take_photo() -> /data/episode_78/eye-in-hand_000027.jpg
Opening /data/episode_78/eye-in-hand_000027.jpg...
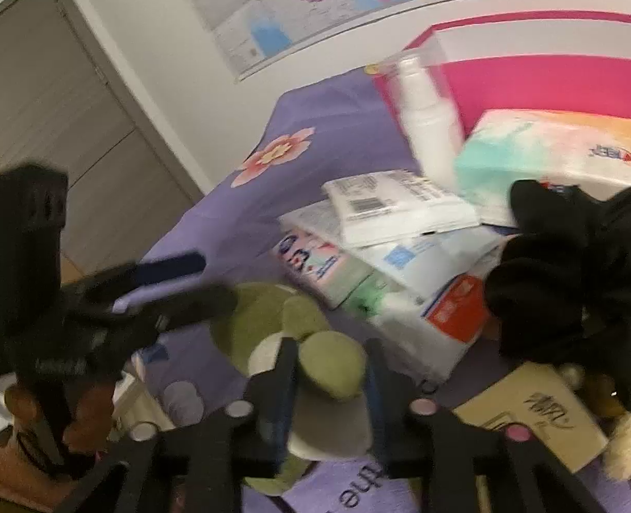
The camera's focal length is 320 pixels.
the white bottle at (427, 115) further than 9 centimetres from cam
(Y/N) Y
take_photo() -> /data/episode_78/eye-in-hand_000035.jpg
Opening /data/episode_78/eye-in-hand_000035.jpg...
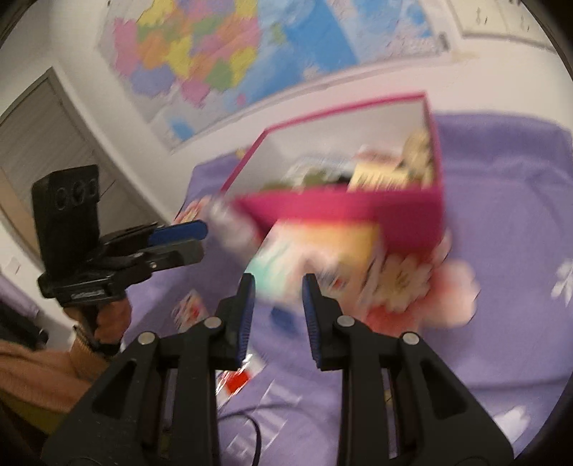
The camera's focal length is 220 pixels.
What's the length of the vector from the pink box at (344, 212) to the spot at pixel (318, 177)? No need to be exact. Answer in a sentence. It's about 7 centimetres.
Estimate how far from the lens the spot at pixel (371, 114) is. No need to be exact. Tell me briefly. Close to 26 centimetres.
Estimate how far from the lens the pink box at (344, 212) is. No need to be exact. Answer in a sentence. That's 19 centimetres.
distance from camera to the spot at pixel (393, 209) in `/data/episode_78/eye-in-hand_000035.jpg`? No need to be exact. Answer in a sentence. I'd estimate 16 centimetres.
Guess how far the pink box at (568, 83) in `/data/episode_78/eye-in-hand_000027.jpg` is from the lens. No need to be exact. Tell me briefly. Estimated at 14 centimetres.
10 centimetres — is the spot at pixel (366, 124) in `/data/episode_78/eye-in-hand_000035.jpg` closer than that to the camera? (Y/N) N
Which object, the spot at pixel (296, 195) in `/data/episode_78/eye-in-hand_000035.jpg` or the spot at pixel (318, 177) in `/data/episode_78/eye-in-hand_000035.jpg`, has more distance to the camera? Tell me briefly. the spot at pixel (318, 177) in `/data/episode_78/eye-in-hand_000035.jpg`
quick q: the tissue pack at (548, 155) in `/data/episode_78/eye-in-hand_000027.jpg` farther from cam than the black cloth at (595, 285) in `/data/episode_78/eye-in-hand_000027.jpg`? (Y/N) Y
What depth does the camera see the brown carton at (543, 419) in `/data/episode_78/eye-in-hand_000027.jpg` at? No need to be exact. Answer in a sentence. I'd estimate 8 centimetres.
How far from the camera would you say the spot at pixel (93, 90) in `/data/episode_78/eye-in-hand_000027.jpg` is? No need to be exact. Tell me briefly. About 104 centimetres.
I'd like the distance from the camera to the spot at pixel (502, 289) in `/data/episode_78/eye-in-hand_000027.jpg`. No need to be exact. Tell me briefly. 12 centimetres or so.
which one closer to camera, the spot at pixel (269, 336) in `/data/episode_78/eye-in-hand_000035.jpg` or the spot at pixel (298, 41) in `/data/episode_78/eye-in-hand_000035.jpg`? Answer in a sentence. It looks like the spot at pixel (269, 336) in `/data/episode_78/eye-in-hand_000035.jpg` is nearer.
